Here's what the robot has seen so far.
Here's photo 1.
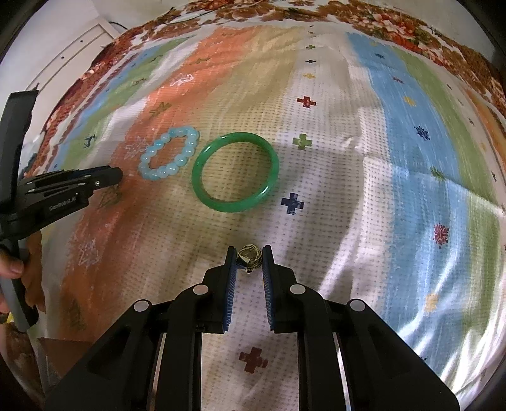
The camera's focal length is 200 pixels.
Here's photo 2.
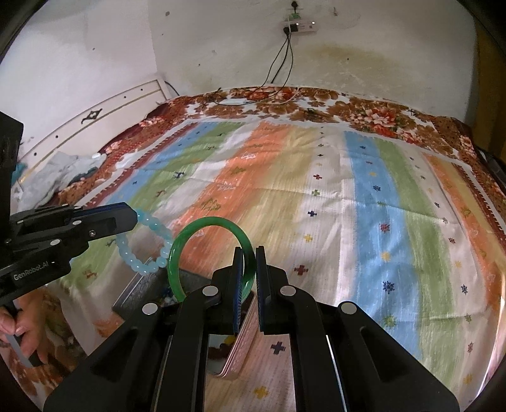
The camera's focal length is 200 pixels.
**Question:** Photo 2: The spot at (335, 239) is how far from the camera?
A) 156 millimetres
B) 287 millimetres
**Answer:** B

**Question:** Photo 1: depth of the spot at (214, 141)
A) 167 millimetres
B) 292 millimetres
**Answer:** A

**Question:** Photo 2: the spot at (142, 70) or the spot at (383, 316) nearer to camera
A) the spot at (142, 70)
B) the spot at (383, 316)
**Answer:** B

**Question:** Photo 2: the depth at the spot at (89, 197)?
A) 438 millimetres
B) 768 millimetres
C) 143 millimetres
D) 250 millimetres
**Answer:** A

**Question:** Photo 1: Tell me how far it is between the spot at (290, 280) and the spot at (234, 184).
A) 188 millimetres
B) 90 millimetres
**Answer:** B

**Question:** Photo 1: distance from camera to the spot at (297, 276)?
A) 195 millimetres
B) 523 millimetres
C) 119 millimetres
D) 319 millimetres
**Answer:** C

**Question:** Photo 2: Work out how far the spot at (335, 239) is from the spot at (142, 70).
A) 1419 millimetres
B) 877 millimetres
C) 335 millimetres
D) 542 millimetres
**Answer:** A

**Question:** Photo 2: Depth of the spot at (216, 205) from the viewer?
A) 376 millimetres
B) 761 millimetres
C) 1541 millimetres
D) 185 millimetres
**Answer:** A

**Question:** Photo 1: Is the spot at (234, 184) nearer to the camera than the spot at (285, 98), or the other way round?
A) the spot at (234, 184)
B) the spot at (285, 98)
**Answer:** A

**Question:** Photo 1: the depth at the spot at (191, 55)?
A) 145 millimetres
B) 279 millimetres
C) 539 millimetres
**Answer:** B

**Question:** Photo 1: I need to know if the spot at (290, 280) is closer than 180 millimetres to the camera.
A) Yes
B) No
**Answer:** A

